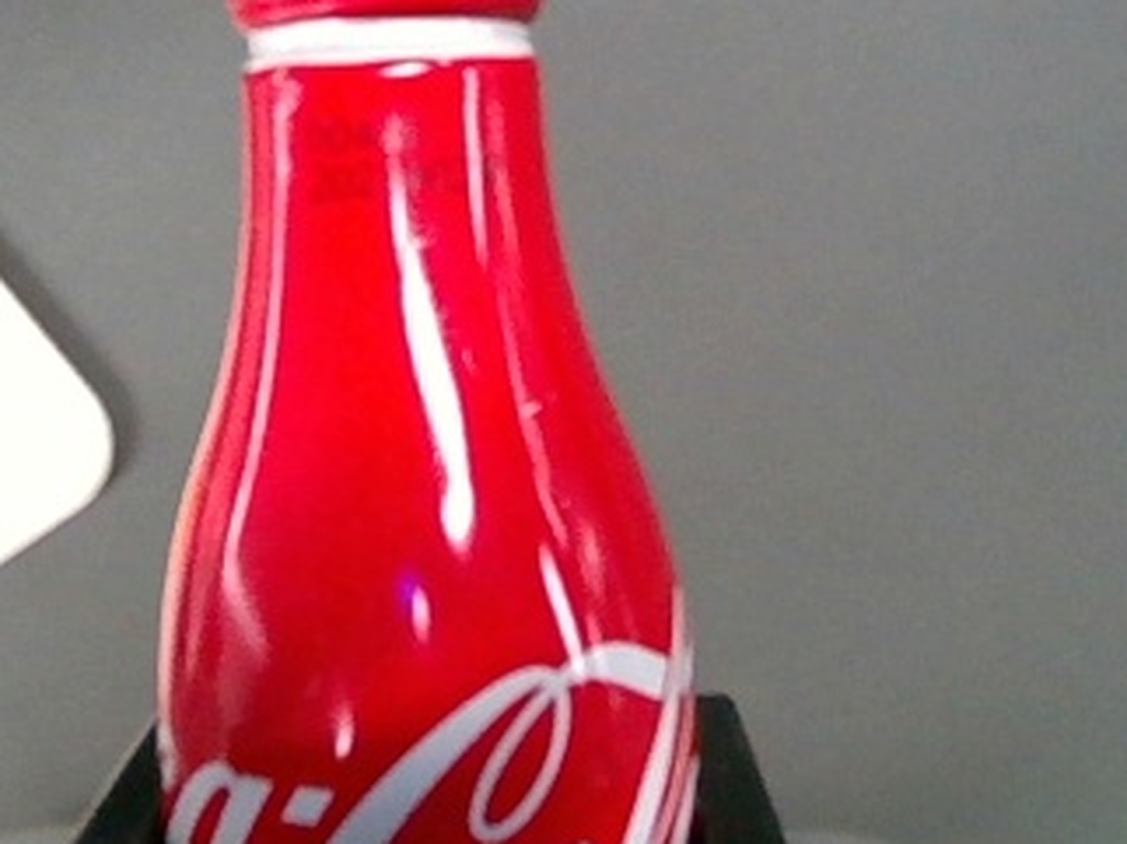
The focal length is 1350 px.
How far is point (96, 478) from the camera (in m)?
0.532
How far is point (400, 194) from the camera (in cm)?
11.0
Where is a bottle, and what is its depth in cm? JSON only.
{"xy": [428, 747], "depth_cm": 10.4}
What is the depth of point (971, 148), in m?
0.522
